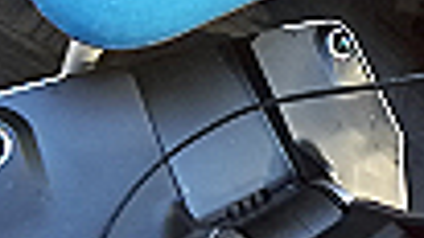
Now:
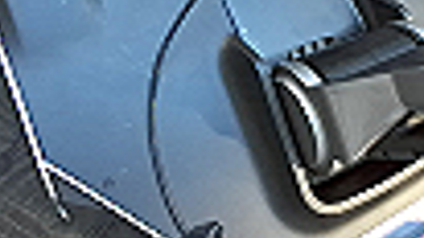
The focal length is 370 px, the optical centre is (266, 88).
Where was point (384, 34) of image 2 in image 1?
[312, 198]
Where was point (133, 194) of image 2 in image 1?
out of view
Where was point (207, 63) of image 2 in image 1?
[151, 233]
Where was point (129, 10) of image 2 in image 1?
[76, 186]
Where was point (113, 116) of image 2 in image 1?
out of view
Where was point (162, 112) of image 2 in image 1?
out of view
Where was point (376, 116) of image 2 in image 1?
out of view
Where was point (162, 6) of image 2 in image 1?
[109, 179]
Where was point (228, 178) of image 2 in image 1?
out of view
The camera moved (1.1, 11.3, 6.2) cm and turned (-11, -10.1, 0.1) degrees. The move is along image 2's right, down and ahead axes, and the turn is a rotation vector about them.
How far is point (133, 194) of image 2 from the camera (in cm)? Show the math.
In image 1: out of view, so can't triangulate
Depth by eye ≈ 38.0 cm
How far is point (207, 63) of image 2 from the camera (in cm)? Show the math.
In image 1: (151, 233)
Lens distortion: small
With the camera's turn undone = (151, 233) rotated by (11, 10.1, -0.1) degrees = (224, 152)
Shift in y = 152 - 63 = 89 px
Pixels from centre = 152 - 88 = 64 px
Depth = (focal length · move down - pixels from centre · move ahead) / shift = (370 · 11.3 - 64 · 6.2) / 89 = (4181 - 396.8) / 89 = 3784.2 / 89 = 42.5 cm
